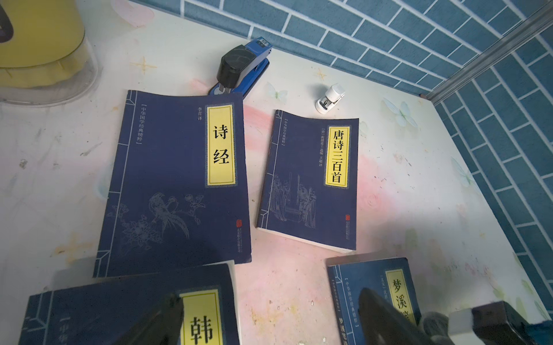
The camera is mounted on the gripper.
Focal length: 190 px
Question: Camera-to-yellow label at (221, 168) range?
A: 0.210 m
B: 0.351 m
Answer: A: 0.210 m

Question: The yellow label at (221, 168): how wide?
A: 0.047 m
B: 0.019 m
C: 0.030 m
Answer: C: 0.030 m

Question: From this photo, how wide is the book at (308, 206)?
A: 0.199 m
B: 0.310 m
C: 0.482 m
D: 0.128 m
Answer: D: 0.128 m

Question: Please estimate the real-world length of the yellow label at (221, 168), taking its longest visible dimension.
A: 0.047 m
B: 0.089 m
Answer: B: 0.089 m

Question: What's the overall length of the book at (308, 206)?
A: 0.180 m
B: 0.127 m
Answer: A: 0.180 m

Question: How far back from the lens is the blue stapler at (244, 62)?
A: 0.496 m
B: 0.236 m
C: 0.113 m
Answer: B: 0.236 m

